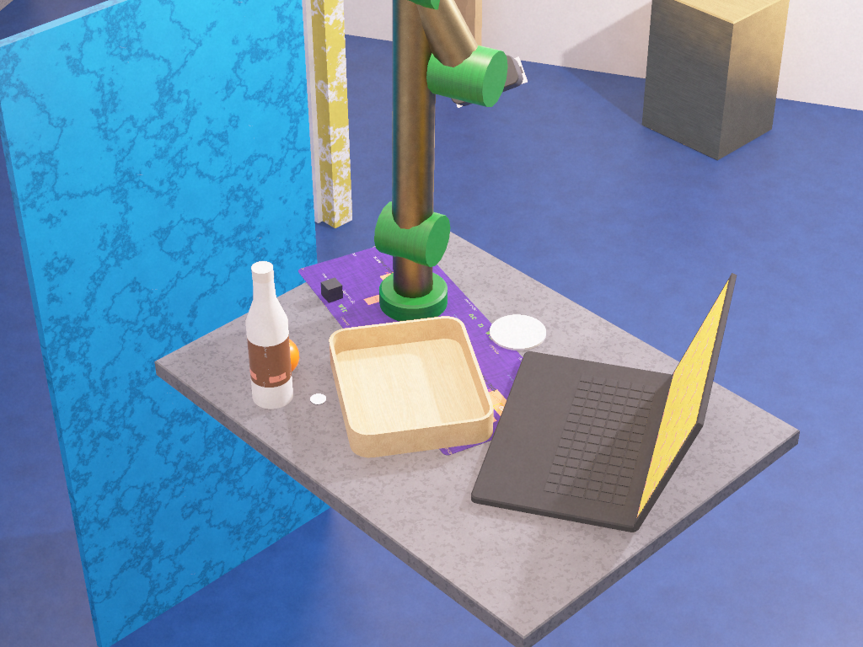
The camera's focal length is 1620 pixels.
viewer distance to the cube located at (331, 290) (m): 2.57
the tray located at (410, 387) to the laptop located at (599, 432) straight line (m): 0.30
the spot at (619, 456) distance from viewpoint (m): 2.26
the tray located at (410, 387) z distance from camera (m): 2.40
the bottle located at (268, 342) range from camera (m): 2.30
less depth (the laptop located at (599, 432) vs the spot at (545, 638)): laptop located at (599, 432)
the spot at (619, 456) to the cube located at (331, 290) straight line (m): 0.57
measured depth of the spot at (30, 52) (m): 2.45
